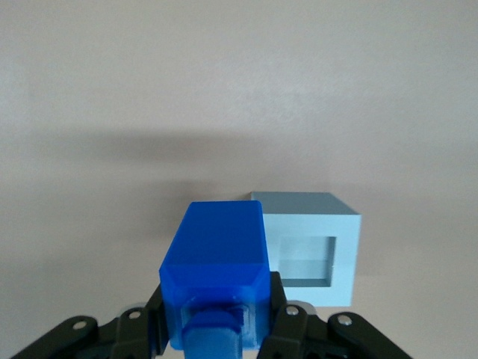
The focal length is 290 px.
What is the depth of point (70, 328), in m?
0.098
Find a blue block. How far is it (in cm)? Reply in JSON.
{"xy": [214, 272], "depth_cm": 11.7}
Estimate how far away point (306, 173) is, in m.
0.324
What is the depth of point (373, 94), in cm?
30.9
